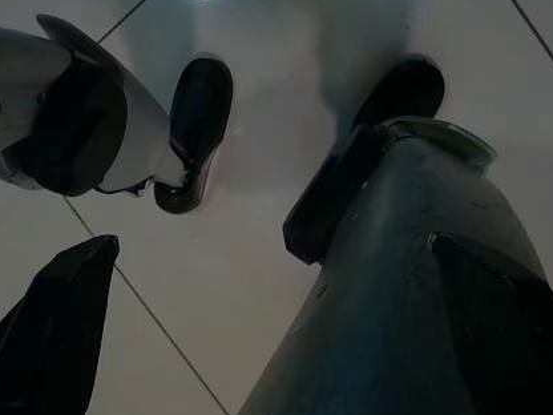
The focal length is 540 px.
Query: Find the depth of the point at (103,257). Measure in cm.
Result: 10.3
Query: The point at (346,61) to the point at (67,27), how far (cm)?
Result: 36.1
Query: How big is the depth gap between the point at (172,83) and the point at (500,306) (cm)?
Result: 55.4
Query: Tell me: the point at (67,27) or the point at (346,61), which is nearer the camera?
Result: point at (67,27)
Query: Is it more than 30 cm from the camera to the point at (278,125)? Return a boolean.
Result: True
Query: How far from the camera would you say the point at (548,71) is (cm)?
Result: 57.3
